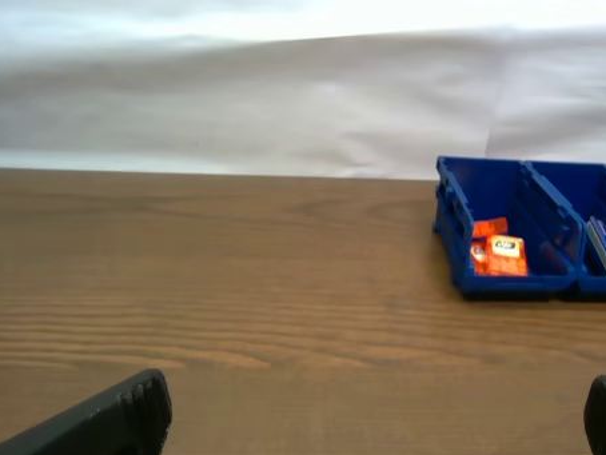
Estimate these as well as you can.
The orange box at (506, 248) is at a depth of forty-one centimetres.
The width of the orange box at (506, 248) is four centimetres.
